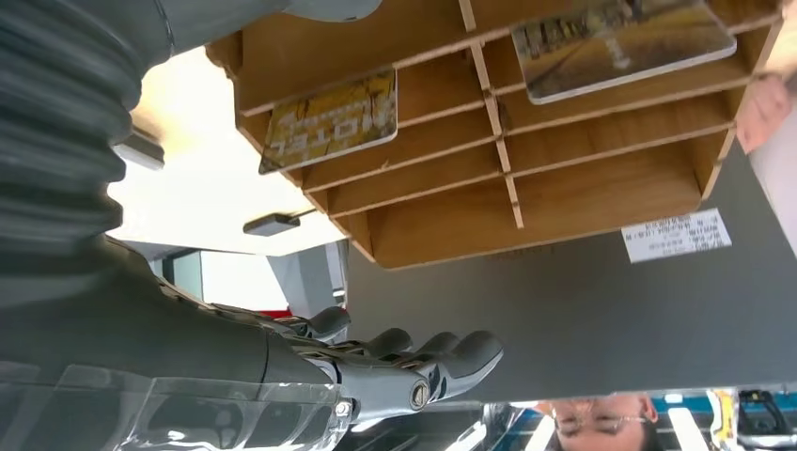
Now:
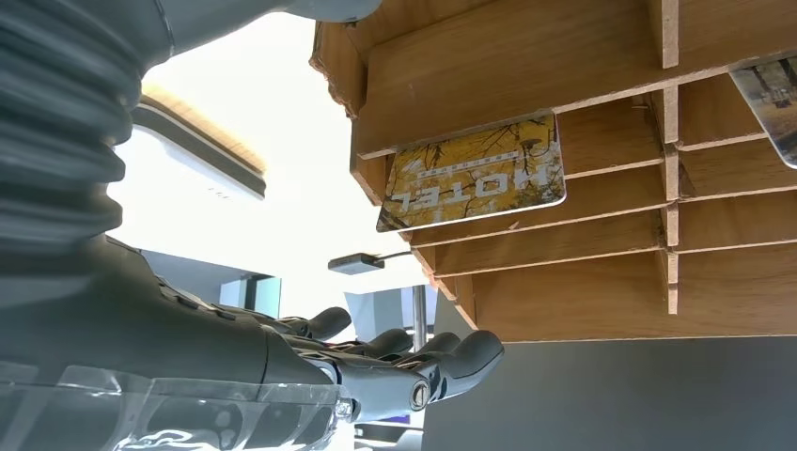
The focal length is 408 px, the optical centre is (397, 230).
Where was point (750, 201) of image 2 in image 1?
[558, 131]
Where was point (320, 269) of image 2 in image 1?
[237, 234]
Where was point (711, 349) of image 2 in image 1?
[566, 257]
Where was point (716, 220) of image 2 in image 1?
[536, 148]
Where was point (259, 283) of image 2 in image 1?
[176, 262]
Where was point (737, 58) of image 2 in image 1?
[512, 22]
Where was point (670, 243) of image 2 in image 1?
[505, 169]
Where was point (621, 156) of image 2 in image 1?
[455, 100]
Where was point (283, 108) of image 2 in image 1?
[169, 72]
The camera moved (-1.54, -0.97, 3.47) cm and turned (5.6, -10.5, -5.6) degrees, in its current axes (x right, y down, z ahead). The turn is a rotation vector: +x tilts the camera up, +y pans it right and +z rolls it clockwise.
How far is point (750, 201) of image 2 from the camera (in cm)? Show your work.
Match in image 1: (558, 131)
Lens distortion: small
With the camera's turn undone = (558, 131) rotated by (-5.6, 10.5, 5.6) degrees = (656, 186)
Disparity in x = 656 − 750 = -94 px
Pixels from centre = 656 − 397 = 259 px
Depth = (focal length × move right − pixels from centre × move ahead) / disparity = (408 × (-1.54) − 259 × 3.47) / (-94) = (-628.32 − 898.73) / (-94) = -1527.05 / (-94) = 16.2 cm
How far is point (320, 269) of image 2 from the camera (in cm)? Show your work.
Match in image 1: (237, 234)
Lens distortion: small
With the camera's turn undone = (237, 234) rotated by (-5.6, 10.5, 5.6) degrees = (316, 261)
Disparity in y = 261 − 269 = -8 px, too small to triangulate
Depth by eye ≈ 67.0 cm
